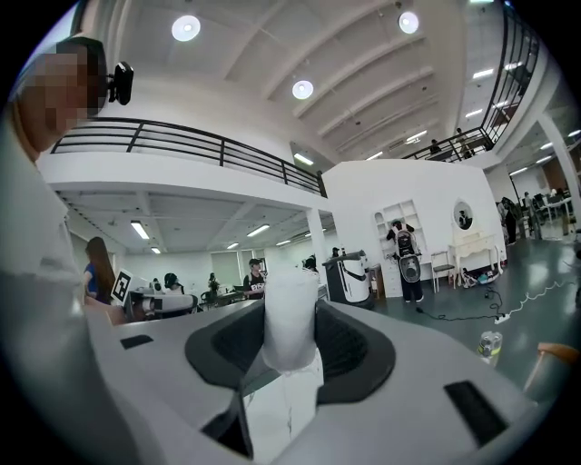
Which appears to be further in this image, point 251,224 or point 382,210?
point 251,224

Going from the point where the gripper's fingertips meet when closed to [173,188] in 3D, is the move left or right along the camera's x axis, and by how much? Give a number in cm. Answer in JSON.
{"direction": "left", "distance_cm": 155.8}

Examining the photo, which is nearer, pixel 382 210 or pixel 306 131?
pixel 382 210

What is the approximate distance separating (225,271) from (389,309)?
6481 millimetres

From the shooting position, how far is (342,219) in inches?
139.98

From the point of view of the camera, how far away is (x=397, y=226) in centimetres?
206.5

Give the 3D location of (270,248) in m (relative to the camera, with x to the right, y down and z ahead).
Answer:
(-1.145, 0.727, 7.034)

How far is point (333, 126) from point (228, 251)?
728.2 centimetres

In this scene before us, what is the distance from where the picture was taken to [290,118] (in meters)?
3.98

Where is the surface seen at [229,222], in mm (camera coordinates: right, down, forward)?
(-1682, -305, 3479)

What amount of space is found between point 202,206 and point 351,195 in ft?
11.53

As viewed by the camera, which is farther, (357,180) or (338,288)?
(357,180)

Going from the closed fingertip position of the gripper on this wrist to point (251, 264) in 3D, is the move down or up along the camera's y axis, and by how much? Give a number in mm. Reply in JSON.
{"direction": "down", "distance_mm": 489}

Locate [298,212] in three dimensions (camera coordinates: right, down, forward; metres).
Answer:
(0.180, -0.643, 4.085)

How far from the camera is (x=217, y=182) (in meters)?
1.82

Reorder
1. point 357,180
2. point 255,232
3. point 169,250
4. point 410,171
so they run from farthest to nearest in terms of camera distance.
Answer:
1. point 169,250
2. point 255,232
3. point 357,180
4. point 410,171

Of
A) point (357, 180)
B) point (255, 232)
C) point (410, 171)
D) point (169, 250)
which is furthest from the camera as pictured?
point (169, 250)

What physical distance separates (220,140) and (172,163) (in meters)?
1.24

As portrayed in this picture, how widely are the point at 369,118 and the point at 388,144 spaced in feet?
6.11

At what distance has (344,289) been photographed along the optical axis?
2.21 m

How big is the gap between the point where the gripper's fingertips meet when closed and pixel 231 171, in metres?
2.37

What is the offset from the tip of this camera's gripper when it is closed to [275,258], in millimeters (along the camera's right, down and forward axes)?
(-853, 1186, 6884)

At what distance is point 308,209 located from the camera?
10.582 ft

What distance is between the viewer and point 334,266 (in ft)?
7.79

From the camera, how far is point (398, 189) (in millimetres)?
2499

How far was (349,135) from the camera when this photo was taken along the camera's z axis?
514.4cm

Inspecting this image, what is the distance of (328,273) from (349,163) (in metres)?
2.94
